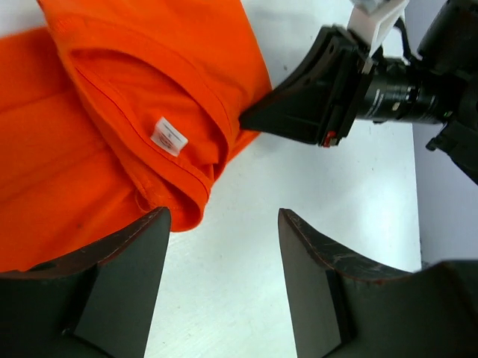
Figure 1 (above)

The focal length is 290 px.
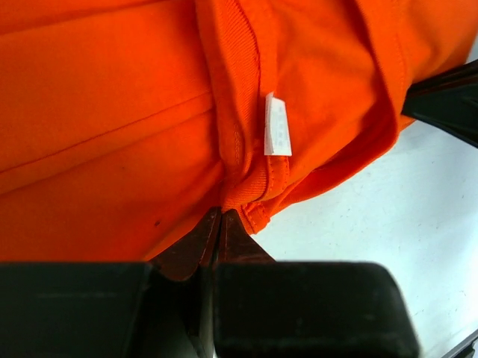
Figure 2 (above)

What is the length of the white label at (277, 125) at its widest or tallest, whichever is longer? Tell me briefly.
About 2.5 centimetres.
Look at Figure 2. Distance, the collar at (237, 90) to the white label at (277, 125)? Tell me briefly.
Somewhere around 2.4 centimetres.
